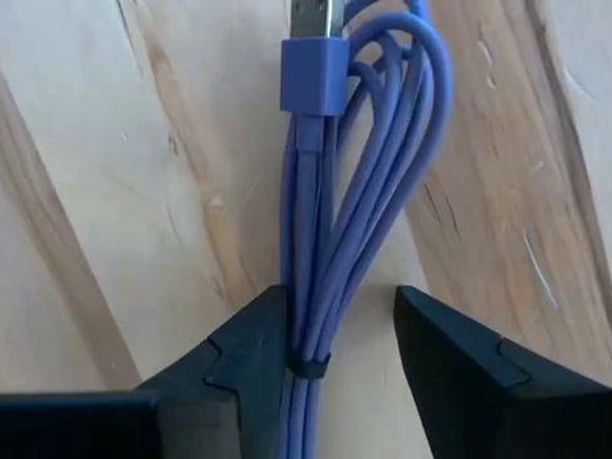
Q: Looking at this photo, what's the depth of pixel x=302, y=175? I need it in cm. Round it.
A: 9
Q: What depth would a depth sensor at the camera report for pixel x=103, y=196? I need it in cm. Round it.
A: 12
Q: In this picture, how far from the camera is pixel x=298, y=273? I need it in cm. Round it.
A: 10
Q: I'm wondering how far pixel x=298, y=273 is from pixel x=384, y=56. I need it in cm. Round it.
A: 5
